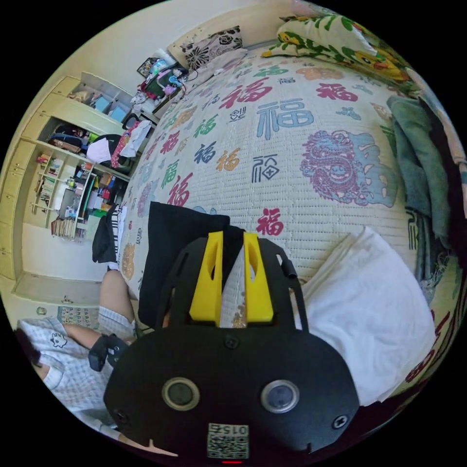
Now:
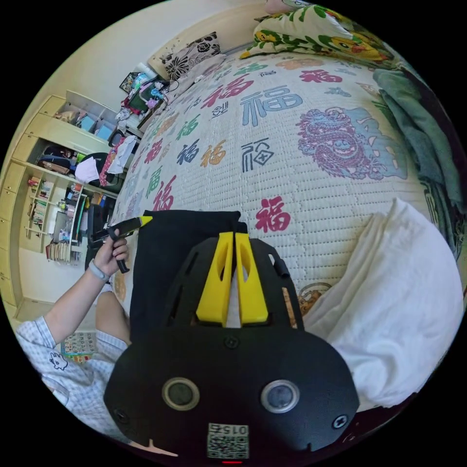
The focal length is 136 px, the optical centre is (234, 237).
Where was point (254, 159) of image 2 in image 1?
[262, 173]
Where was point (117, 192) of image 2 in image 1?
[128, 175]
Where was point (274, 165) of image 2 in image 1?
[277, 181]
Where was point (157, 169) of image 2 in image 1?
[173, 161]
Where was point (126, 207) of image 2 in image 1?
[140, 193]
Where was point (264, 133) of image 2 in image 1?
[274, 148]
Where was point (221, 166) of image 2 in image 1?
[234, 173]
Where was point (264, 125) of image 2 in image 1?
[275, 141]
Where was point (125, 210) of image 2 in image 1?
[138, 195]
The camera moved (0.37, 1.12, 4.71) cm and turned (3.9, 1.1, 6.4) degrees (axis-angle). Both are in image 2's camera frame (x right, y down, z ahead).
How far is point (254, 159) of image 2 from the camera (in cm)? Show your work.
In image 1: (262, 173)
Lens distortion: too large to triangulate
Depth ~ 17.3 cm
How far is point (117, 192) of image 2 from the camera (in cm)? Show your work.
In image 1: (128, 175)
Lens distortion: too large to triangulate
Depth ~ 151.8 cm
